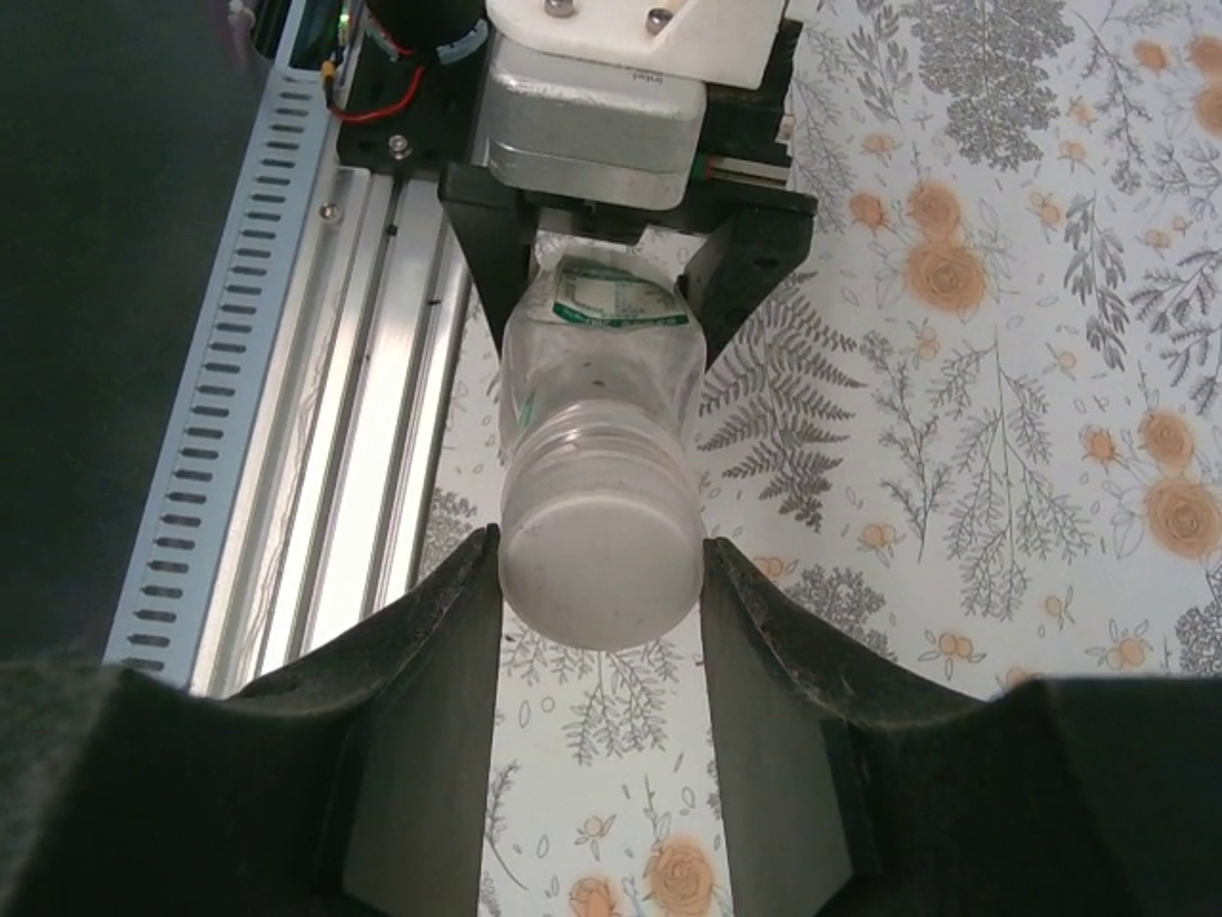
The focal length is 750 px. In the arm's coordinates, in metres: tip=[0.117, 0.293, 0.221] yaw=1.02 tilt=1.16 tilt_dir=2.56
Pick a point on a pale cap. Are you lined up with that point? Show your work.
Pale cap: pixel (596, 554)
Going straight down, the gripper lands at: (605, 552)
Gap right in the image ≈ -0.002 m
Gap up in the image ≈ -0.002 m
Image right, in the arm's axes = (cos(yaw), sin(yaw)) = (cos(1.02), sin(1.02)) = (0.523, 0.852)
Image up, in the arm's axes = (-sin(yaw), cos(yaw)) = (-0.852, 0.523)
Move = gap right · image right + gap up · image up = -0.002 · (0.523, 0.852) + (-0.002) · (-0.852, 0.523) = (0.001, -0.003) m
Goal = tip + move = (0.117, 0.293) + (0.001, -0.003) = (0.118, 0.290) m
Length of the move = √(0.001² + (-0.003)²) = 0.003 m
Lined up (within 0.02 m)? 0.003 < 0.02, so yes
